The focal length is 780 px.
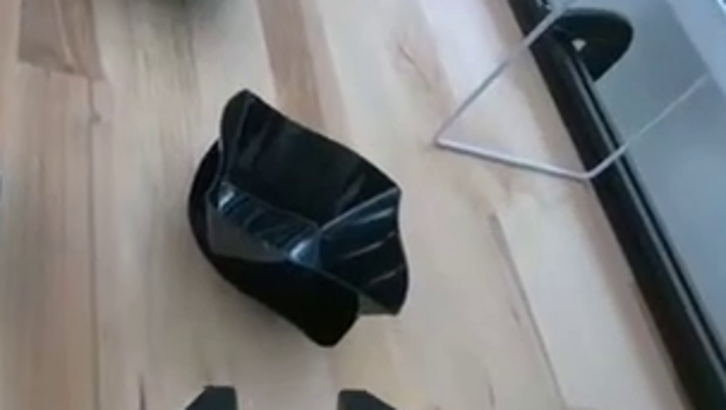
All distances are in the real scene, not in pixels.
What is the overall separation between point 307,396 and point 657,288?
25.6 centimetres

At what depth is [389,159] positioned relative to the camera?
43.2 cm

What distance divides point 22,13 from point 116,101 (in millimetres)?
61

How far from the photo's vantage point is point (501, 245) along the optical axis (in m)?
0.440

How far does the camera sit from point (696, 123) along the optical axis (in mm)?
3044

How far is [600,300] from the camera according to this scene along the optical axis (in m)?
0.459

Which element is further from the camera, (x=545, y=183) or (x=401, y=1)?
(x=401, y=1)

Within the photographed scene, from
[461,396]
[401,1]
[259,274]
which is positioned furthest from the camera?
[401,1]

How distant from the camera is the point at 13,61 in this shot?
0.326m

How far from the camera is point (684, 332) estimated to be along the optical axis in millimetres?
460

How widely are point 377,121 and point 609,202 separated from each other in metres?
0.166

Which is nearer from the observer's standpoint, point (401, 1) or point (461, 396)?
point (461, 396)

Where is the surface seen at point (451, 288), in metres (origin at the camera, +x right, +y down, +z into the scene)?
(0.042, 0.042, 0.396)

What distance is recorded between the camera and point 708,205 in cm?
269.8

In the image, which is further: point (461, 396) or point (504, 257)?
point (504, 257)

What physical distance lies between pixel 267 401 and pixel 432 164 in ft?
0.656

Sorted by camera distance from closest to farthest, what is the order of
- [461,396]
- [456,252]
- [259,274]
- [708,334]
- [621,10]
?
1. [259,274]
2. [461,396]
3. [456,252]
4. [708,334]
5. [621,10]

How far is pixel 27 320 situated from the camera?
257mm

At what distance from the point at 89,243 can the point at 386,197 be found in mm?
130

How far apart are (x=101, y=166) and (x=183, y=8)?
130 mm

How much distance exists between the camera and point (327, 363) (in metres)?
0.322

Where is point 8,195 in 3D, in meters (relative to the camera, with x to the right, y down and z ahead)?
(-0.136, -0.005, 0.283)

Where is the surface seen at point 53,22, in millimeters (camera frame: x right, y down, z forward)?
(-144, -86, 354)
